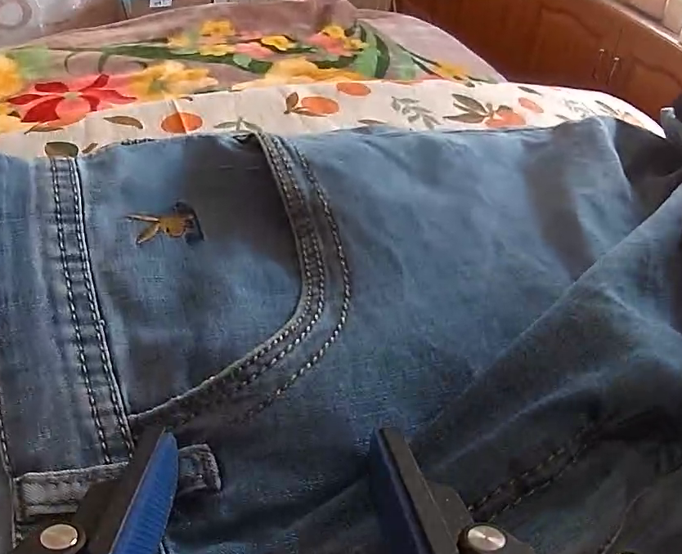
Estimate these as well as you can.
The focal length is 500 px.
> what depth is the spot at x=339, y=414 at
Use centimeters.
Its depth is about 12.2 cm.
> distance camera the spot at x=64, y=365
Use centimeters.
Estimated at 12.0 cm.
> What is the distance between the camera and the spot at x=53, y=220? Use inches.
It's about 5.6 in away.
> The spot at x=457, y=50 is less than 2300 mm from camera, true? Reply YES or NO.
YES
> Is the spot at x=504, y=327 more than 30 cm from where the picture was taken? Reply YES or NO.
NO
